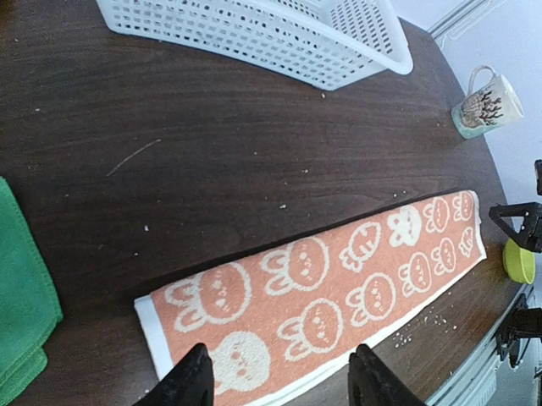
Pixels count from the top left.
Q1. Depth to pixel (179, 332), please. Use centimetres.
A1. 18.1 centimetres

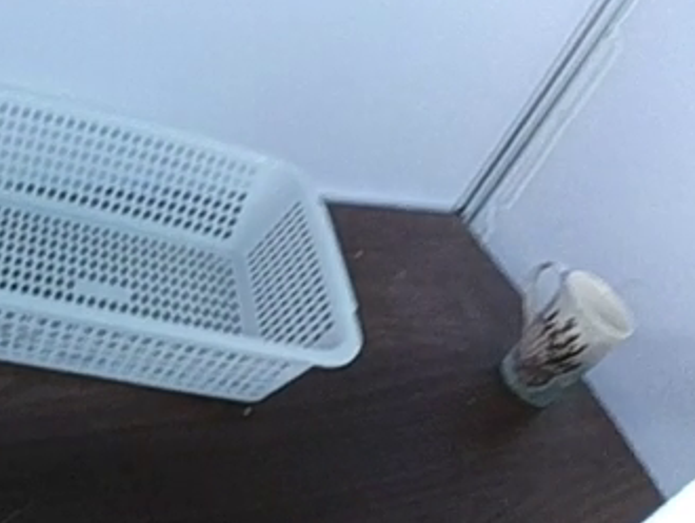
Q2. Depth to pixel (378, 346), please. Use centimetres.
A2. 71.3 centimetres

